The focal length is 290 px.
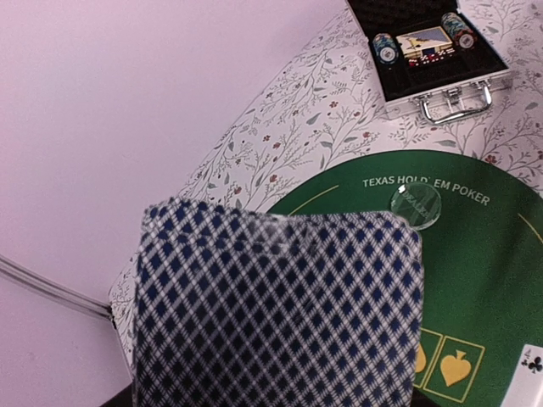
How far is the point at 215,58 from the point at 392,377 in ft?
2.075

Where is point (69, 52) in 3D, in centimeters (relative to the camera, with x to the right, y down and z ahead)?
(-36.1, -26.5, 38.9)

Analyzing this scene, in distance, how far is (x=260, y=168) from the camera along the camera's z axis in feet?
1.661

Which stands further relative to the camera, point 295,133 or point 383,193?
point 295,133

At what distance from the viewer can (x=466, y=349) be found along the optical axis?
7.88 inches

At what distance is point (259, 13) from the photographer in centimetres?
57.3

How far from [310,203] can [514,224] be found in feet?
0.868

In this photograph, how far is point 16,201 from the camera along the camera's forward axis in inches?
16.36

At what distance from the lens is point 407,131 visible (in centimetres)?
36.7

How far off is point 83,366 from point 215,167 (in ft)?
1.607

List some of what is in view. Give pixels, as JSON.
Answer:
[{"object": "clear disc", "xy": [416, 206]}]

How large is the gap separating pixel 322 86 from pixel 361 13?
0.540 ft

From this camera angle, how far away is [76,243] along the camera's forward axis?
524 millimetres

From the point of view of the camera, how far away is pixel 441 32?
0.387 m

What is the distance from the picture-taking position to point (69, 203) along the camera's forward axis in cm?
49.0

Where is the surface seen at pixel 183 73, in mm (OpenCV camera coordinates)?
(-175, -260, 538)

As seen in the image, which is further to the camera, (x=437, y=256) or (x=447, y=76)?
(x=447, y=76)

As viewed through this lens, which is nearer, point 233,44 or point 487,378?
point 487,378
